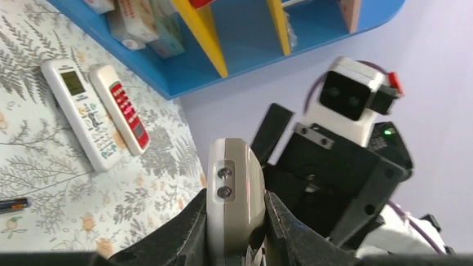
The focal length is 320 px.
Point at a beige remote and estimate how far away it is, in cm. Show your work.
Position in the image: (232, 206)
Opposite edges: (206, 228), (261, 228)
Size in pixels = 261 - 206 = 55 px
Actual size ≈ 2.0 cm
Depth = focal length × actual size / size in pixels = 320 × 2.0 / 55 = 11.6 cm
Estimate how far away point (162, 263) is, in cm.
6.9
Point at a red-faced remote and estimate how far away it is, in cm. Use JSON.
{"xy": [122, 112], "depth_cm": 44.8}
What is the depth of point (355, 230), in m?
0.23
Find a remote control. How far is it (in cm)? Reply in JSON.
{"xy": [73, 112], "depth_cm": 34.0}
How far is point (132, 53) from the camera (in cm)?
55.1
